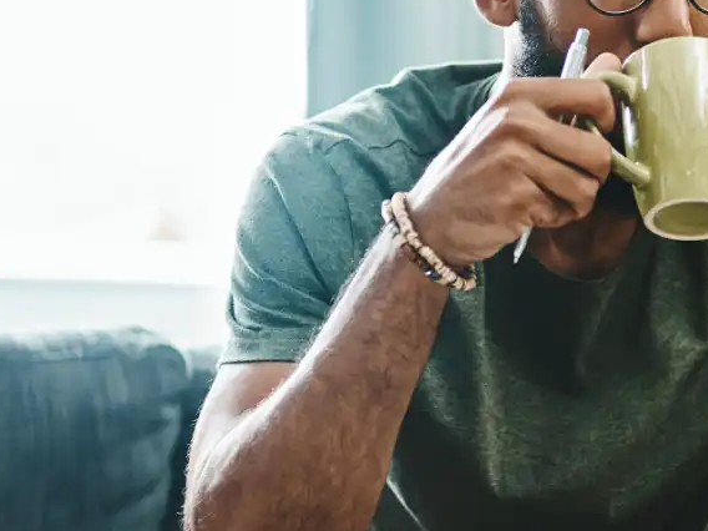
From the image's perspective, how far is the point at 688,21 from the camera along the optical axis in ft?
4.16

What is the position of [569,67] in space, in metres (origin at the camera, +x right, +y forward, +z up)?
(0.17, 1.19, 0.16)

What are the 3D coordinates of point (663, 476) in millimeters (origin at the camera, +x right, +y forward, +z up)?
(264, 1271, -180)

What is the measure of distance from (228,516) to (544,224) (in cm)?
32

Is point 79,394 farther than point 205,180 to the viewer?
No

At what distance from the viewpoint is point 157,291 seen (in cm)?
301

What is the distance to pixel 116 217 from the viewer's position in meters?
3.03

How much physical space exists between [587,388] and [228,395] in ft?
1.02

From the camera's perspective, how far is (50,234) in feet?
9.83

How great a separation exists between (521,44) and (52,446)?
746 mm

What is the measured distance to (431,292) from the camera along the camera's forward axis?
1.09m

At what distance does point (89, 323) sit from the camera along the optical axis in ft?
9.62

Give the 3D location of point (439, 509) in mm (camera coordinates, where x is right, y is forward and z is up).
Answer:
(74, 1280, -210)

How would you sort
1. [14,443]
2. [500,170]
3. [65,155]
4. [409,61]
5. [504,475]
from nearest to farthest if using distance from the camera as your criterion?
[500,170] → [504,475] → [14,443] → [409,61] → [65,155]

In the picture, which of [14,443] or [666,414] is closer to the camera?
[666,414]

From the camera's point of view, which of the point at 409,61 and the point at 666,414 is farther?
the point at 409,61

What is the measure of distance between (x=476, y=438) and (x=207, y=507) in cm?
27

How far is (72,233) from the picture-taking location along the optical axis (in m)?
3.02

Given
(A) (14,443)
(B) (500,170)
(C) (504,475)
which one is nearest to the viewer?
(B) (500,170)

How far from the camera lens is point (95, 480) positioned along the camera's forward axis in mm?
1747

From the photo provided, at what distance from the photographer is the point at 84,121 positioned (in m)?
2.92

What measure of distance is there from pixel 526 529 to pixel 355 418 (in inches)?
10.2
